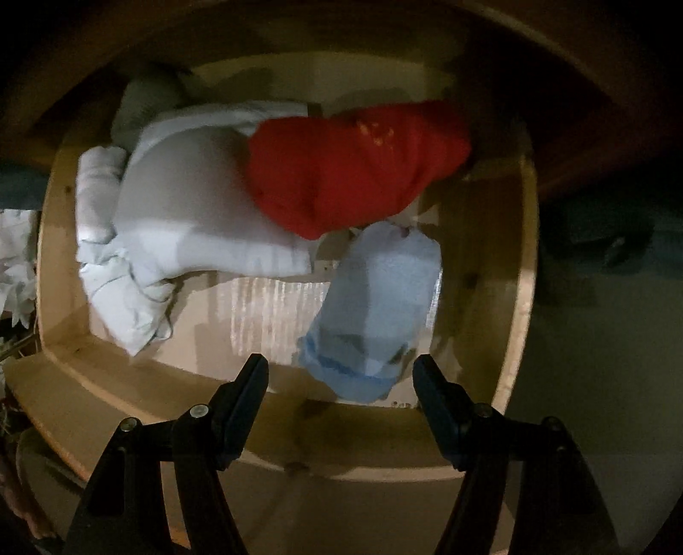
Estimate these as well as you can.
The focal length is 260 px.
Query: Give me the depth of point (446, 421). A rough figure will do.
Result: Approximately 0.08 m.
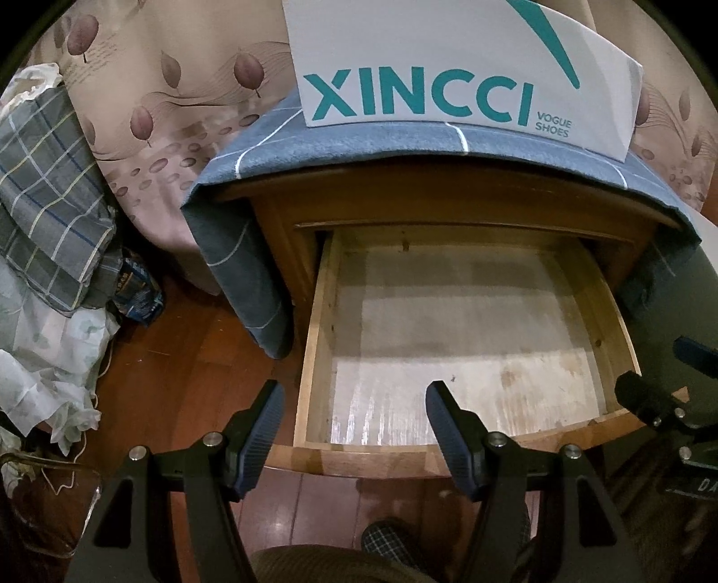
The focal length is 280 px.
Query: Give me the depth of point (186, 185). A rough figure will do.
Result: Approximately 0.48 m.
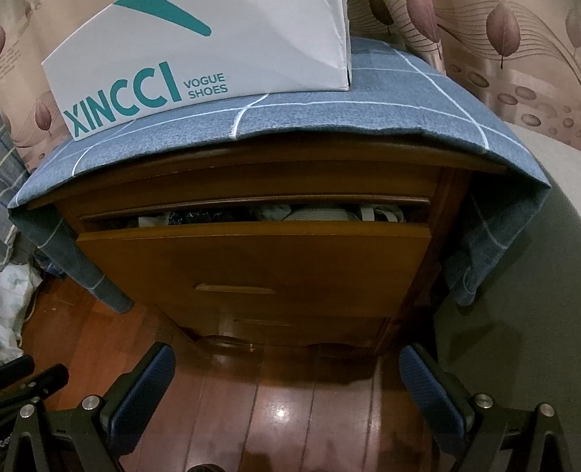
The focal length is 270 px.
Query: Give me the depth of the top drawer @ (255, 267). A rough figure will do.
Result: Approximately 0.27 m.
